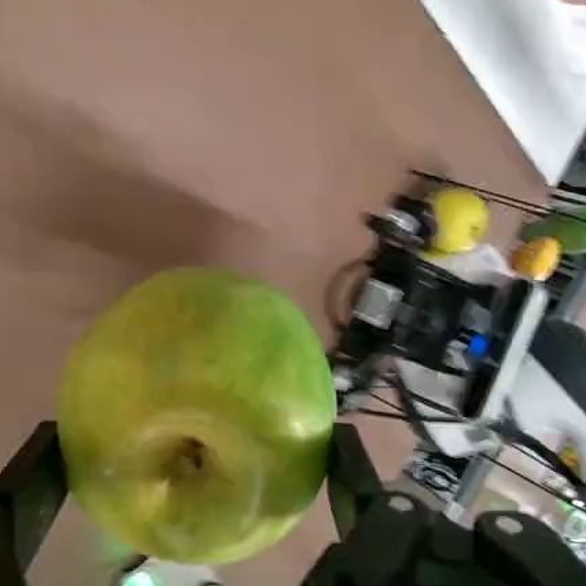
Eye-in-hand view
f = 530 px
What would you say the width of the green apple located at (196,401) is, in cm? Tell me briefly.
Close to 6.8 cm.
What is the depth value of the green apple located at (196,401), in cm? Tell me briefly.
Somewhere near 12.0 cm.
